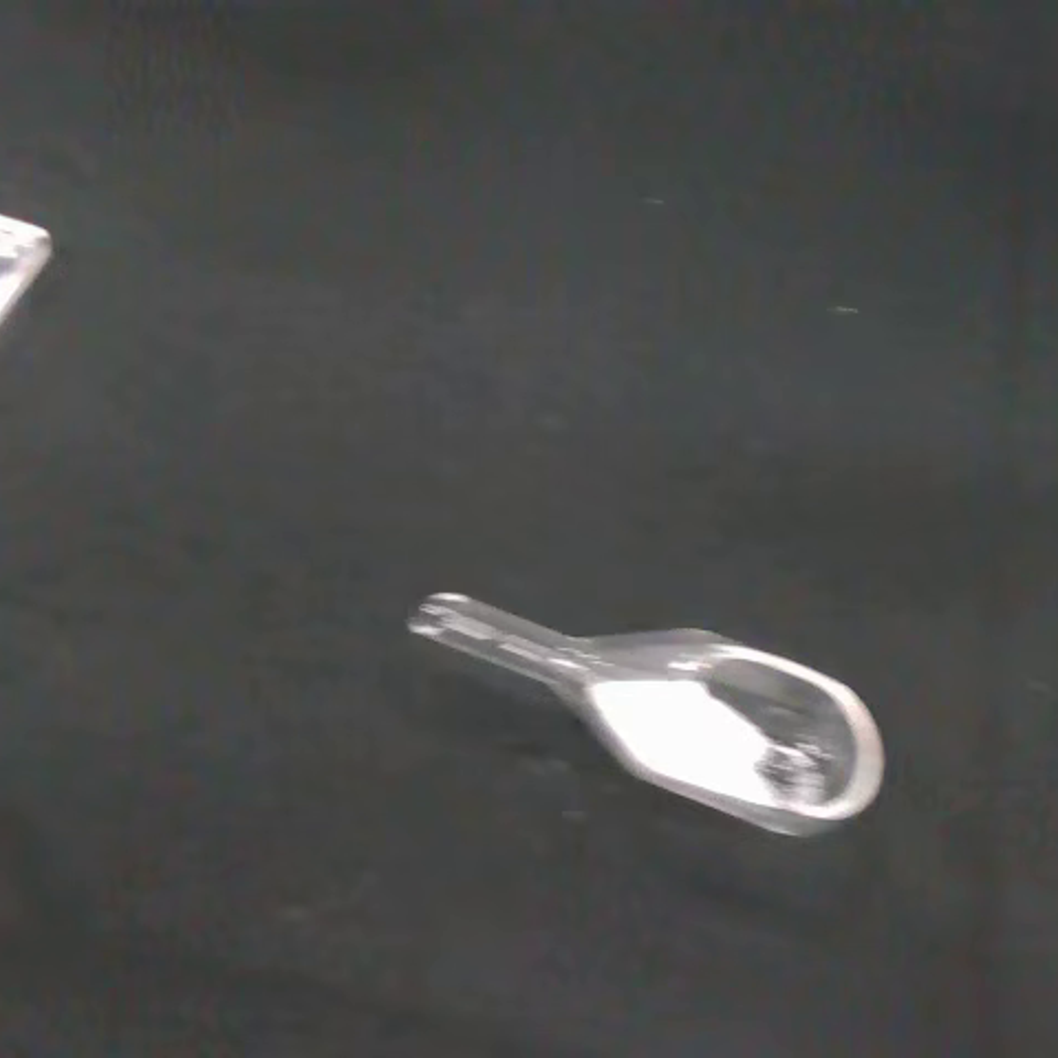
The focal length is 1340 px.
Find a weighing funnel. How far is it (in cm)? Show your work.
Pixel: (704, 730)
Endpoints: (422, 602), (880, 786)
Apparent size = √((880 - 422)² + (786 - 602)²) = 494 px
Actual size ≈ 11.3 cm
Distance from the camera = focal length × actual size / apparent size = 1340 × 11.3 / 494 = 30.7 cm
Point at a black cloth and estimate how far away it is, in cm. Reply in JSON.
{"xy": [486, 263], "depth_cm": 38.7}
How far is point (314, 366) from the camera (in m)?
0.360
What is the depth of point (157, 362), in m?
0.356
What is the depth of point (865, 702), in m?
0.320
